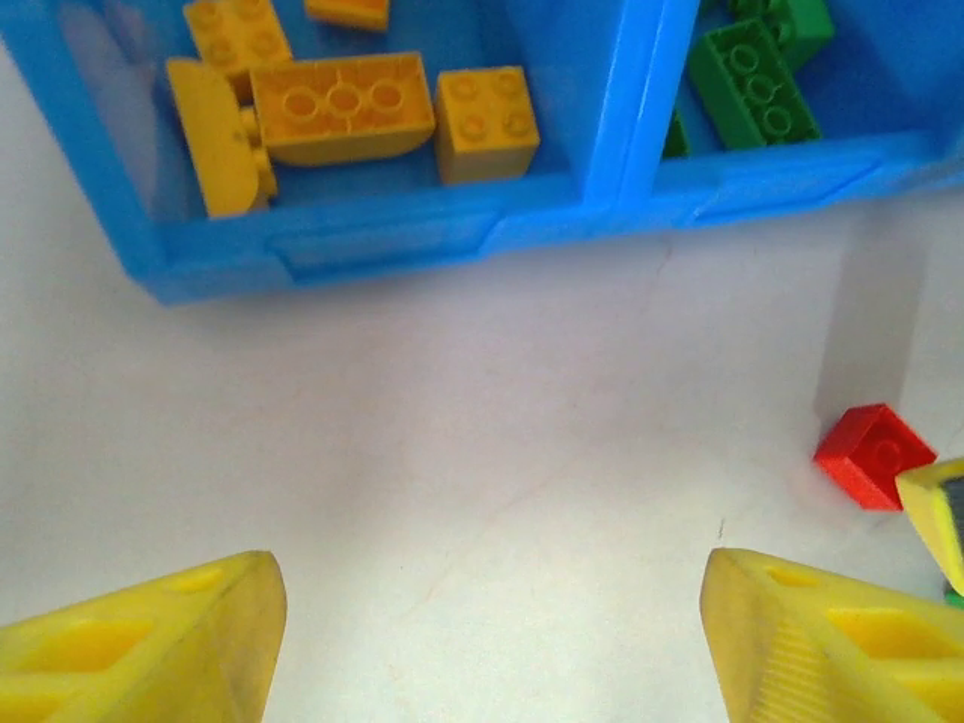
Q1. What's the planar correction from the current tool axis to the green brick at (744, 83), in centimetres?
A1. 11.3 right; 7.0 up

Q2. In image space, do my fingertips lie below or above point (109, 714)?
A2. above

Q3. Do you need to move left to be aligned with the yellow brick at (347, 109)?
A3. yes

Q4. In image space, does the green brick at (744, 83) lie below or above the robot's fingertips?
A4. above

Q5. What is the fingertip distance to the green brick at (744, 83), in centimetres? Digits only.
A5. 25.6

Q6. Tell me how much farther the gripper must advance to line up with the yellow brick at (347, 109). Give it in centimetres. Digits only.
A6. 17.0

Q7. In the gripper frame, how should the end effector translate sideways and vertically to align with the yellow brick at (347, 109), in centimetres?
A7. 5.4 left; 6.1 up

